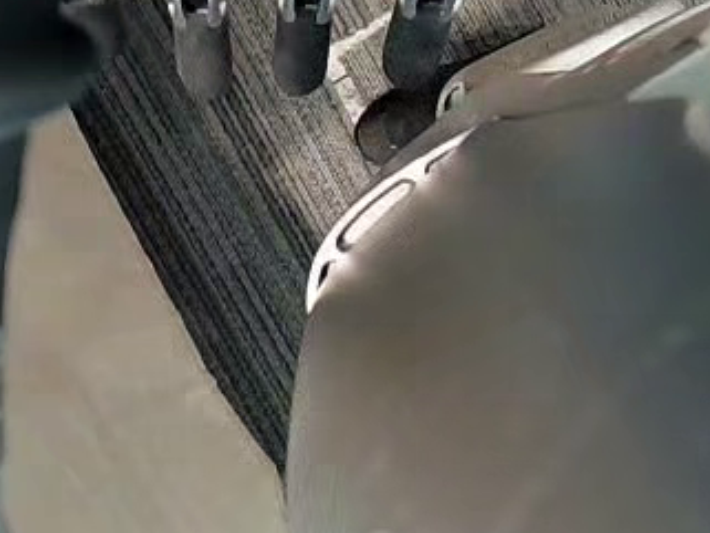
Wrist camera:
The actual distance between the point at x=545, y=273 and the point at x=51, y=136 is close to 516 mm.
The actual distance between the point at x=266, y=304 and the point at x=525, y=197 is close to 466 mm.
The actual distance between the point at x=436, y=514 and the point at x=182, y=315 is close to 521 mm.
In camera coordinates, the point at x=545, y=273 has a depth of 124 mm.
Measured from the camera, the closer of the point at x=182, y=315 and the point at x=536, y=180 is the point at x=536, y=180.
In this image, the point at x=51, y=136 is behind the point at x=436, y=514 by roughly 435 mm.
